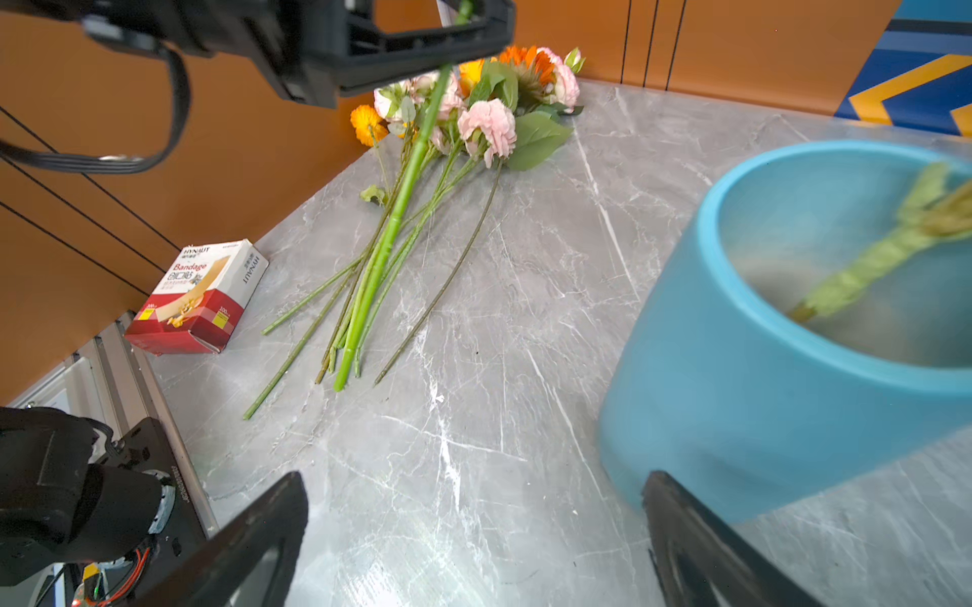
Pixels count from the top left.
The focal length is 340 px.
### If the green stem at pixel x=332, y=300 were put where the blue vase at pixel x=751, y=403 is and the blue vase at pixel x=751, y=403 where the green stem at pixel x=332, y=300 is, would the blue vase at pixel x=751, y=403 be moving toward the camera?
no

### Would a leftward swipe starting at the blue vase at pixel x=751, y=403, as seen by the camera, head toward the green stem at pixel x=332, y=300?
yes

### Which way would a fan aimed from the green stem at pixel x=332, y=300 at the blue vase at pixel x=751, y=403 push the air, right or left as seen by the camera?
right

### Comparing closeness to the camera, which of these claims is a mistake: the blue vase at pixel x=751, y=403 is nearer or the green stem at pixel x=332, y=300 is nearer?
the green stem is nearer

